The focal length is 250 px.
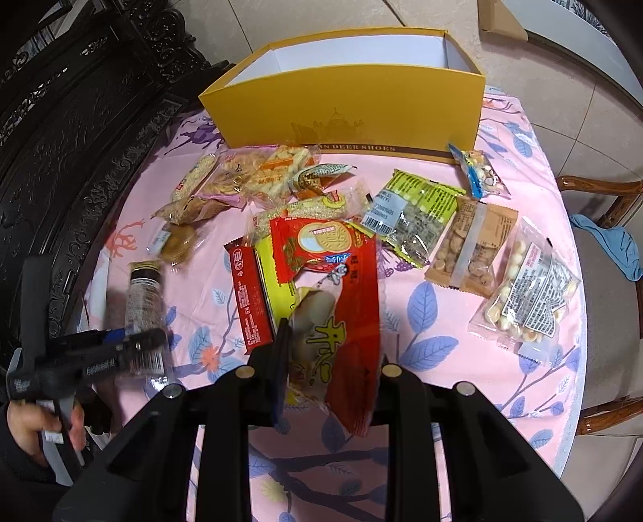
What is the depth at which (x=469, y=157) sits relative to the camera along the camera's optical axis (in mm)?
205

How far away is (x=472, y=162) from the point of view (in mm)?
202

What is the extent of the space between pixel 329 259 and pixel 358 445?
15.2 centimetres

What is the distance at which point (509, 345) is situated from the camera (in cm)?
14.6

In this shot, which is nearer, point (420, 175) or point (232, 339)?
point (232, 339)

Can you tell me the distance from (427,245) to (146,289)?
293 mm

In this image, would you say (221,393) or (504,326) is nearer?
(221,393)

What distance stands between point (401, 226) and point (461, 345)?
11.3cm

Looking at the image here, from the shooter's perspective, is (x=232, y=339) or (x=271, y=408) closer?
(x=271, y=408)

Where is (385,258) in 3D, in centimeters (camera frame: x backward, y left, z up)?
(-21.4, -5.8, 0.4)

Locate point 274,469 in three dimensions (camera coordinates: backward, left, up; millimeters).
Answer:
(-151, 38, -174)

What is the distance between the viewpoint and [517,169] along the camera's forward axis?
8.39 inches

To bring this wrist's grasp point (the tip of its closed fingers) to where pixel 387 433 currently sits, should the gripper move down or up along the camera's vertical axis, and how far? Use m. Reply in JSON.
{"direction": "down", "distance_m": 0.092}

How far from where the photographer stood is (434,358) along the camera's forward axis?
6.56 inches

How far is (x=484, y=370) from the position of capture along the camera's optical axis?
0.490ft

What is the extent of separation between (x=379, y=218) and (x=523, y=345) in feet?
0.553

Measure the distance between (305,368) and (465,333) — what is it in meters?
0.143

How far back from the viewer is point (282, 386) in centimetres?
8.0

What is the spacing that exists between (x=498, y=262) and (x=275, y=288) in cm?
20.3

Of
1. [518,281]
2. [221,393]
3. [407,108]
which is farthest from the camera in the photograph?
[407,108]

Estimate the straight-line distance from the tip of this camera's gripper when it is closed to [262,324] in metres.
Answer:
0.084

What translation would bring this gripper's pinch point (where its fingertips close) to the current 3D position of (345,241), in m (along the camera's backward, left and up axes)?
(-0.078, -0.021, 0.054)

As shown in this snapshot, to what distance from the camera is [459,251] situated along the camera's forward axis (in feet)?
0.592

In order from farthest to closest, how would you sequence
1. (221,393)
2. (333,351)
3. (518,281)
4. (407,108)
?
(407,108)
(518,281)
(333,351)
(221,393)

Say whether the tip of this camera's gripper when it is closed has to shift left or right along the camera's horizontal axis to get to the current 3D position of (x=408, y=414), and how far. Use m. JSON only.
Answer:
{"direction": "right", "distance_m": 0.023}

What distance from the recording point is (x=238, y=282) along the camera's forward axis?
224 millimetres

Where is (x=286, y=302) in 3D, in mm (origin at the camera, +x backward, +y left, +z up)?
(-195, 26, -32)
